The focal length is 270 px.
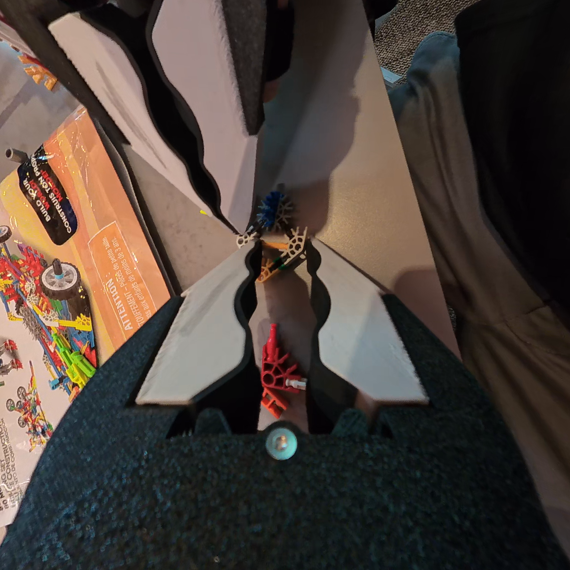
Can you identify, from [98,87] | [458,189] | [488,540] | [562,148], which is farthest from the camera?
[458,189]

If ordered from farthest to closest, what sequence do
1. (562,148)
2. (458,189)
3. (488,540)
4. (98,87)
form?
(458,189) → (562,148) → (98,87) → (488,540)

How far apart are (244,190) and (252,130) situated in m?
0.031

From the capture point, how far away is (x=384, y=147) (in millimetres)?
137

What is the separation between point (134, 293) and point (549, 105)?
0.873 ft

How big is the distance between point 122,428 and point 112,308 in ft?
0.469

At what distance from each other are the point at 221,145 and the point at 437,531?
0.119 m

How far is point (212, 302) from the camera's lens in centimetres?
9.2

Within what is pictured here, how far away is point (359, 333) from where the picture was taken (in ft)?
0.264

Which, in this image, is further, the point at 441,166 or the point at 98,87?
the point at 441,166

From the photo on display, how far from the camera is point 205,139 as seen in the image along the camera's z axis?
102 mm

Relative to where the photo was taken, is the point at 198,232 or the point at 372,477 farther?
the point at 198,232

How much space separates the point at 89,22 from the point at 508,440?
157 mm

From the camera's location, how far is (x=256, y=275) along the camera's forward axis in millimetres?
133

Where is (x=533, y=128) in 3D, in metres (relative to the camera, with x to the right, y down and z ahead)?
(0.151, -0.096, 0.157)

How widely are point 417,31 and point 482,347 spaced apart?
3.101ft

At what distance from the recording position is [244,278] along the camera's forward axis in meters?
0.103

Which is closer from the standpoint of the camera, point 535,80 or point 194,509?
point 194,509

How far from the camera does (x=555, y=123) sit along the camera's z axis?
0.466ft

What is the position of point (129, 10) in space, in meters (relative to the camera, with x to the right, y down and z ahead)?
(-0.056, -0.098, 0.090)

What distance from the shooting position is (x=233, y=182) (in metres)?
0.115

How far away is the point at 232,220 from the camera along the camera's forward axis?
13.8 centimetres

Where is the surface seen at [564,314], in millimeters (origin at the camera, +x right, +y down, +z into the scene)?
(210, 21, 203)
